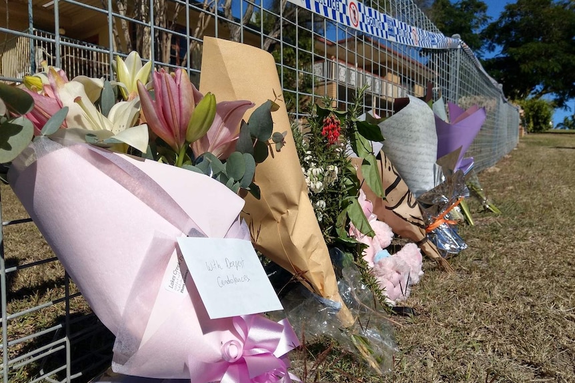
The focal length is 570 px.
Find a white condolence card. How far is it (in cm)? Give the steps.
Position in the image: (228, 277)
Endpoints: (179, 237), (275, 310)
Size in pixels = √((275 − 179)² + (310 − 237)²) = 121 px
Actual size ≈ 16.5 cm
Distance = focal length × actual size ÷ size in pixels = 570 × 16.5 ÷ 121 = 77.7 cm
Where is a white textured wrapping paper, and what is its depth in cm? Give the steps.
Position in the image: (412, 145)
Endpoints: (409, 96), (419, 194)
Size in pixels = √((419 − 409)² + (194 − 96)²) = 99 px
Actual size ≈ 26.6 cm
Distance = focal length × actual size ÷ size in pixels = 570 × 26.6 ÷ 99 = 153.2 cm
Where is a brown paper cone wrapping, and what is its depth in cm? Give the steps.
Position in the image: (273, 175)
Endpoints: (225, 41), (345, 325)
Size in pixels = √((345 − 225)² + (325 − 41)²) = 308 px
Actual size ≈ 52.1 cm
Distance = focal length × actual size ÷ size in pixels = 570 × 52.1 ÷ 308 = 96.4 cm
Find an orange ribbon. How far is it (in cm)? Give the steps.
Position in the image: (442, 217)
Endpoints: (425, 232), (463, 198)
Size in pixels = √((463 − 425)² + (232 − 198)²) = 51 px
Actual size ≈ 14.5 cm
Distance = focal length × actual size ÷ size in pixels = 570 × 14.5 ÷ 51 = 162.1 cm
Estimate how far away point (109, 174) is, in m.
0.765
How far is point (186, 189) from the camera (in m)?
0.788
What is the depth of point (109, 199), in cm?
75.9
